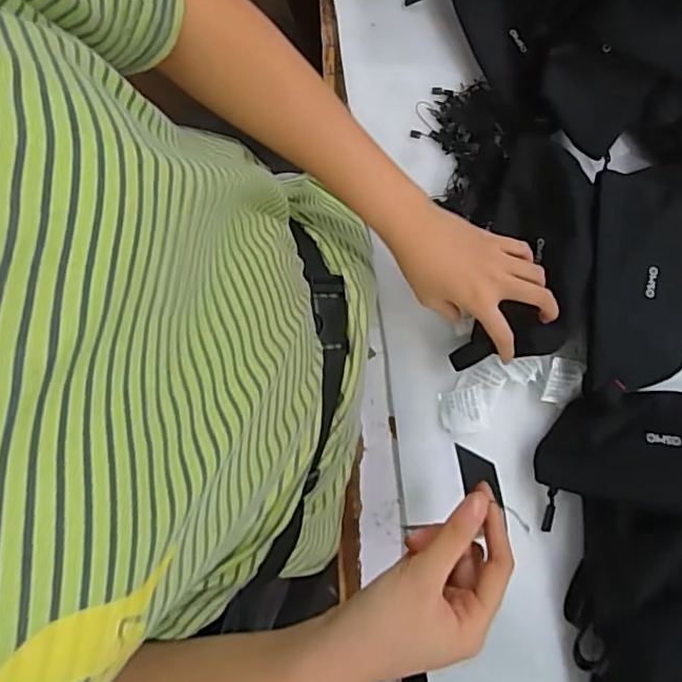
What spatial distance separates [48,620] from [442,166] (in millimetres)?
453

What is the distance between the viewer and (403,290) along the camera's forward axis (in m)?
0.547

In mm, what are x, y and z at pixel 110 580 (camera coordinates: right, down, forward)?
(-72, 76, 234)

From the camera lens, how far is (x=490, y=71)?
522mm

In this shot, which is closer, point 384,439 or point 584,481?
point 584,481

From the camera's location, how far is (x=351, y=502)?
0.565 meters

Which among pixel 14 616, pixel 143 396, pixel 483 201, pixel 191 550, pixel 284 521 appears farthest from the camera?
pixel 483 201

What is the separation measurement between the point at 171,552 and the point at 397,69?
472 millimetres

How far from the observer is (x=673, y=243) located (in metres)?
0.464

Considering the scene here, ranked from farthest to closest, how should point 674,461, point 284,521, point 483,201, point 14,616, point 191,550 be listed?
point 483,201
point 674,461
point 284,521
point 191,550
point 14,616

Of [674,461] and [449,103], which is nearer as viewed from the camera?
[674,461]

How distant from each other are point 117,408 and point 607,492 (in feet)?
1.316

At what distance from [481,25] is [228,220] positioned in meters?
0.364

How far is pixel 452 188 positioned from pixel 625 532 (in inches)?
12.88

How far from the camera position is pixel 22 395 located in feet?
0.695

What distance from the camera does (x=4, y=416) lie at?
20.9 centimetres

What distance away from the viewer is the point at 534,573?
1.742 ft

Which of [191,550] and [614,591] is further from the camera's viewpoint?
[614,591]

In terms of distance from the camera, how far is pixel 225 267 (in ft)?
1.051

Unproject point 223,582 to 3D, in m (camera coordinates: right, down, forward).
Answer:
(-0.064, 0.139, 0.411)

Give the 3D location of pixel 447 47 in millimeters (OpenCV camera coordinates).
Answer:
(106, -294, 534)

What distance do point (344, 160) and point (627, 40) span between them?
0.895 ft

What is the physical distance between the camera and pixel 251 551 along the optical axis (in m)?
0.405
